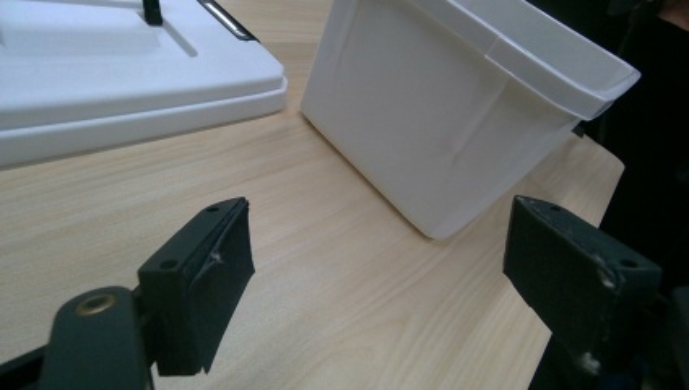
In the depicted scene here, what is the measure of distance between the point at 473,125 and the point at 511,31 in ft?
0.690

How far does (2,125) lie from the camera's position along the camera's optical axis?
17.7cm

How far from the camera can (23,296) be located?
14.9cm

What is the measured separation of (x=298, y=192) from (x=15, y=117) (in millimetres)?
158

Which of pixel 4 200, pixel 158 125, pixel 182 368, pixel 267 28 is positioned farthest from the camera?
pixel 267 28

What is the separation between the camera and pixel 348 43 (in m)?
0.252

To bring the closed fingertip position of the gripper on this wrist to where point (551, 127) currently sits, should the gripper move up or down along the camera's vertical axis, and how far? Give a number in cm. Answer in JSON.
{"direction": "up", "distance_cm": 4.4}

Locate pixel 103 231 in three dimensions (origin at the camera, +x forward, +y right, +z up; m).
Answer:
(0.181, -0.125, -0.019)

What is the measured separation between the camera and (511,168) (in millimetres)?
213

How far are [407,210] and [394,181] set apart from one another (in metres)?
0.024

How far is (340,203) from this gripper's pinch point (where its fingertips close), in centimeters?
14.9

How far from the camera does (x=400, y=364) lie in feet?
0.641

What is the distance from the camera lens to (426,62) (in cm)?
21.8

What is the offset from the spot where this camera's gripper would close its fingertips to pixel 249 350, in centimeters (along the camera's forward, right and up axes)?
(5.7, -5.6, -6.8)

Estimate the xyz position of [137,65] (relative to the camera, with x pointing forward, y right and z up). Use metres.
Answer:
(0.231, -0.137, 0.086)

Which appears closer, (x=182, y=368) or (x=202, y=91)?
(x=182, y=368)

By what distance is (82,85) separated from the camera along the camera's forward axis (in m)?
0.201

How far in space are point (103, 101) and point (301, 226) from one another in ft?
0.453

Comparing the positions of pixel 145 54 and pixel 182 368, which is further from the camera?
pixel 145 54

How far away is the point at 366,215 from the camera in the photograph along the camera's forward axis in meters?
0.264

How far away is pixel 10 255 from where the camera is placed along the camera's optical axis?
0.517 feet

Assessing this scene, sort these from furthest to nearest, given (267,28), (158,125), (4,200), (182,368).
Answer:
(267,28), (158,125), (4,200), (182,368)

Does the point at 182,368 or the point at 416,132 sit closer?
the point at 182,368

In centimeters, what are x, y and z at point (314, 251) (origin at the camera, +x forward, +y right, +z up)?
(22.5, -1.9, -3.5)

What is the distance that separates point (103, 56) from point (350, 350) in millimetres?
239

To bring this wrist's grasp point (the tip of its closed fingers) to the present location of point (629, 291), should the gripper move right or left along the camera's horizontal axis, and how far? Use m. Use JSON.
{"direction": "right", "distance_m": 0.042}

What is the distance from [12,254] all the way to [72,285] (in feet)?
0.098
